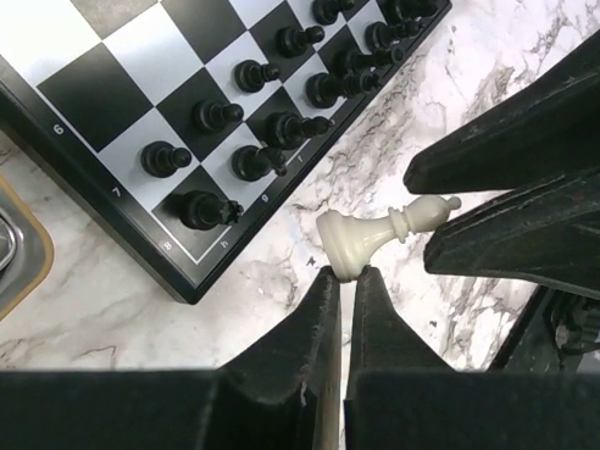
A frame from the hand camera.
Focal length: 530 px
Operator: Please report the distance between the lens and the spot at pixel 475,214.
A) 126 mm
B) 27 mm
C) 58 mm
Robot: A
Operator: how about the spot at pixel 420,348, is it farther than 37 mm from the camera
A) No
B) Yes
Robot: B
Operator: Please tell me the depth of the spot at pixel 37,388 as seen from the camera.
A) 93 mm
B) 36 mm
C) 58 mm
Robot: B
Operator: At what distance from the camera does the spot at pixel 344,264 appear?
A) 442 mm
B) 807 mm
C) 133 mm
D) 242 mm
Robot: C
Operator: Calculate the distance from the spot at pixel 344,264 to the spot at pixel 211,81.
A) 150 mm
B) 87 mm
C) 51 mm
Robot: A
Operator: Which of the spot at pixel 462,137 and the spot at pixel 211,81 is at the front, depth-wise?
A) the spot at pixel 462,137
B) the spot at pixel 211,81
Robot: A
